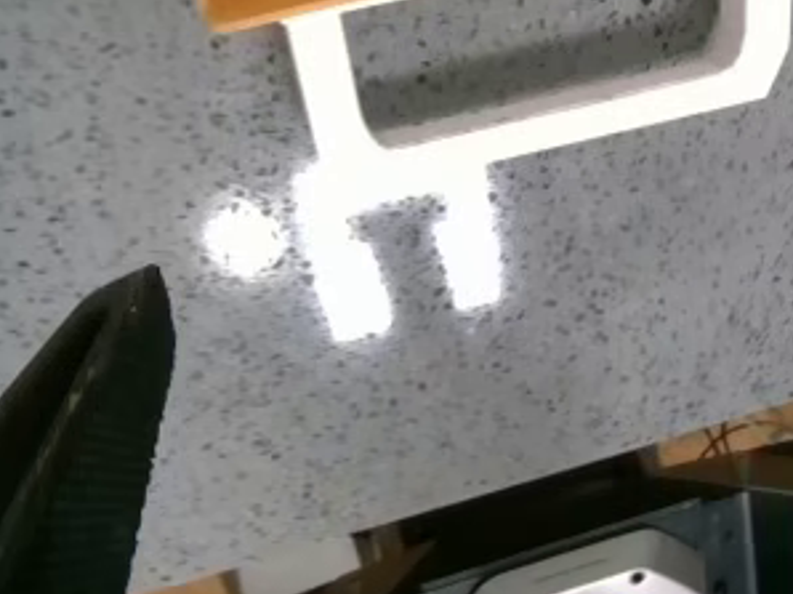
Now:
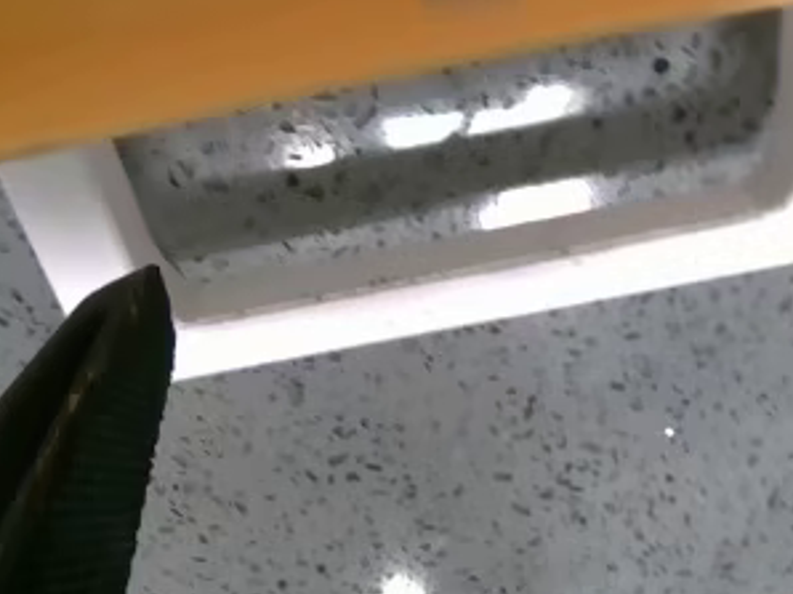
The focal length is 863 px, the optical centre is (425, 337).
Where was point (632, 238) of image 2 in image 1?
[647, 89]
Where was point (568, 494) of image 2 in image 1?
[594, 316]
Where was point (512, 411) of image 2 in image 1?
[557, 249]
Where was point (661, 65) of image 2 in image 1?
out of view
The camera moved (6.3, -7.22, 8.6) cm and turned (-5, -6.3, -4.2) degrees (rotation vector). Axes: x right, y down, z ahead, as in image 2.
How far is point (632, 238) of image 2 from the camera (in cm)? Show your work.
Same point in image 1: (647, 89)
Lens distortion: small
Corrected for the turn = (647, 89) rotated by (5, 6.3, 4.2) degrees = (782, 16)
Parallax in y = 16 - 238 = -222 px
Pixels from centre = 16 - 337 = -321 px
Depth = (focal length * move down - pixels from centre * move ahead) / parallax = (863 * (-7.22) - (-321) * 8.6) / (-222) = (-6230.86 - (-2760.6)) / (-222) = -3470.26 / (-222) = 15.6 cm
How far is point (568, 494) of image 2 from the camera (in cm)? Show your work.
Same point in image 1: (594, 316)
Lens distortion: small
Corrected for the turn = (594, 316) rotated by (5, 6.3, 4.2) degrees = (700, 255)
Parallax in y = 255 - 494 = -239 px
Pixels from centre = 255 - 337 = -82 px
Depth = (focal length * move down - pixels from centre * move ahead) / parallax = (863 * (-7.22) - (-82) * 8.6) / (-239) = (-6230.86 - (-705.2)) / (-239) = -5525.66 / (-239) = 23.1 cm
